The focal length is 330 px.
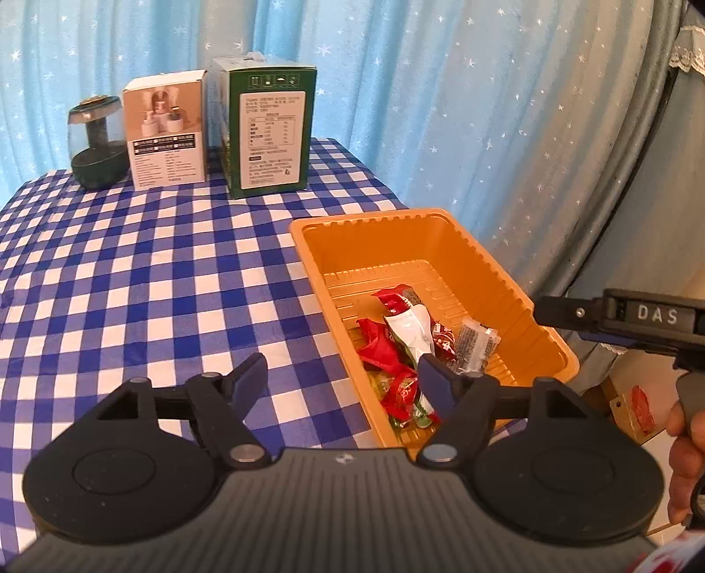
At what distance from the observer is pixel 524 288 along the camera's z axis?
1.170 m

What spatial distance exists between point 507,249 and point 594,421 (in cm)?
123.1

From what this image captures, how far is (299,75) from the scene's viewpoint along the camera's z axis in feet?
1.284

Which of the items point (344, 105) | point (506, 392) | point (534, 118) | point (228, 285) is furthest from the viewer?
point (534, 118)

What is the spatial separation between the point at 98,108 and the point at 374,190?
1.720 ft

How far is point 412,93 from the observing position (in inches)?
28.03

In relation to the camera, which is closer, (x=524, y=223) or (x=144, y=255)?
(x=144, y=255)

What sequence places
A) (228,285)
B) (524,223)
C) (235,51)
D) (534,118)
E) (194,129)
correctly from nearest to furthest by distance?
(228,285), (194,129), (235,51), (534,118), (524,223)

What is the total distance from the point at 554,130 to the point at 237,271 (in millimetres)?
1022

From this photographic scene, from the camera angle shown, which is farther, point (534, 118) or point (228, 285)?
point (534, 118)

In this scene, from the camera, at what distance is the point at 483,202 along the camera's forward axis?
3.221 ft

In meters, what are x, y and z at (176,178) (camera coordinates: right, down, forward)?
(-0.285, -0.172, 0.494)

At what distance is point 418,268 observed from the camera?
16.60 inches

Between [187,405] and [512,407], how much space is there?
9.4 centimetres

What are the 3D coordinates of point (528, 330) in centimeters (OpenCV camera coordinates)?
(19.2, 5.3, 30.1)

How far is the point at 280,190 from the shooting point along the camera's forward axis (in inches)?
19.96

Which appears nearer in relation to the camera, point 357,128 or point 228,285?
point 228,285

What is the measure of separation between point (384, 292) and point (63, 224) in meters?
0.511

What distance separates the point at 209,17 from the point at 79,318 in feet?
1.970

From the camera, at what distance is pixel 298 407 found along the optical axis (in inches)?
10.49

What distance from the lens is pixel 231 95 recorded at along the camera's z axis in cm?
37.2

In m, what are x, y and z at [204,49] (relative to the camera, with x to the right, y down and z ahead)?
(-0.287, -0.474, 0.512)

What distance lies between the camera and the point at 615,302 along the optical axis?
0.120m
